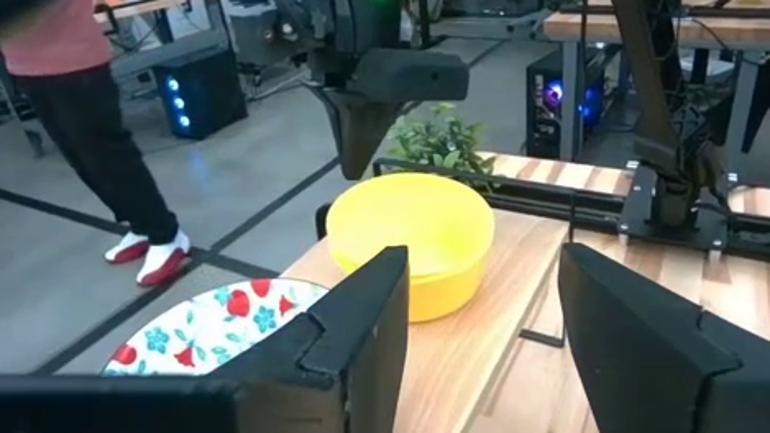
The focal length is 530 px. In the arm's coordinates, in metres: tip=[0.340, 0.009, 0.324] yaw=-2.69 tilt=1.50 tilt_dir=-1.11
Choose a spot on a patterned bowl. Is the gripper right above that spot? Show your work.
Patterned bowl: at (215, 323)
Where the gripper would land: below the image
Error right in the image ~ -0.142 m
Error up in the image ~ 0.136 m
Image right, in the arm's axes = (cos(yaw), sin(yaw)) = (cos(-2.69), sin(-2.69)) = (-0.900, -0.436)
Image up, in the arm's axes = (-sin(yaw), cos(yaw)) = (0.436, -0.900)
Move = error right * image right + error up * image up = -0.142 * (-0.900, -0.436) + 0.136 * (0.436, -0.900) = (0.187, -0.060) m
Goal = tip + move = (0.340, 0.009) + (0.187, -0.060) = (0.527, -0.051) m
Distance to move = sqrt(0.187**2 + (-0.060)**2) = 0.196 m
Lined up (within 0.02 m)? 0.196 >= 0.02, so no
